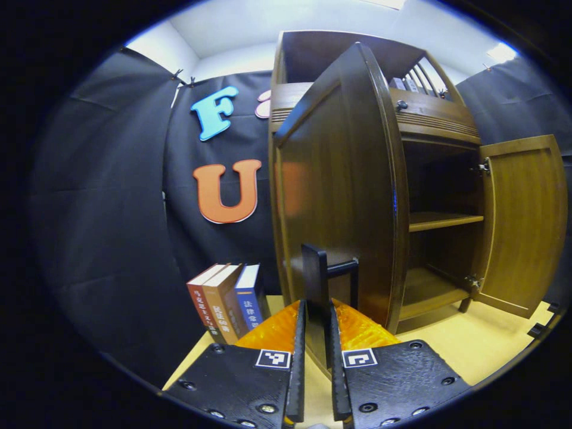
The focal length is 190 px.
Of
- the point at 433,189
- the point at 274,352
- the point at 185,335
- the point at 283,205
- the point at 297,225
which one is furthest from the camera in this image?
the point at 185,335

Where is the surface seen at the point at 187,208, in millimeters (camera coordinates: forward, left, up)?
(843, 484, 32)

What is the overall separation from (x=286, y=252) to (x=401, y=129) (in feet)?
1.248

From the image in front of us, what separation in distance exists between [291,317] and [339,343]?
0.044 metres

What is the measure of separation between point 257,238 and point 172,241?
17.94 inches

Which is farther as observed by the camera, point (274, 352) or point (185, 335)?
point (185, 335)

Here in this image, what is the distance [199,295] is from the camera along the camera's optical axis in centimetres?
37.3

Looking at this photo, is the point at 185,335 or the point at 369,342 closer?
the point at 369,342

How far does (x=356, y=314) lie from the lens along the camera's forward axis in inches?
4.01

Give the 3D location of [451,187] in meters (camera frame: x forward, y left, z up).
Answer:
(0.461, -0.553, 0.108)

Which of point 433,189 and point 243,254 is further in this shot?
point 243,254

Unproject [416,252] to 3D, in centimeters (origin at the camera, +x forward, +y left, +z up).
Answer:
(66.0, -55.2, -18.7)

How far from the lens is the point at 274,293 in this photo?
0.874 metres

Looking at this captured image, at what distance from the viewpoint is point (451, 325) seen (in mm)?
323

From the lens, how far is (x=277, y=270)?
0.866 metres

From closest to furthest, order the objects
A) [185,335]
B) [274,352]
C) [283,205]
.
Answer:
[274,352]
[283,205]
[185,335]

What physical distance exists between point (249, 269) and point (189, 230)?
53.3cm

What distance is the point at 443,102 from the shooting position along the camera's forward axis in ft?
0.963

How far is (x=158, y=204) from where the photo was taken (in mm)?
708

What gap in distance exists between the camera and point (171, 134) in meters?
0.782

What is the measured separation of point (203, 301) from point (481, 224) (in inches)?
30.47

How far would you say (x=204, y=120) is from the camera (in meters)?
0.817

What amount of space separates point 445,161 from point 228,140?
929 mm
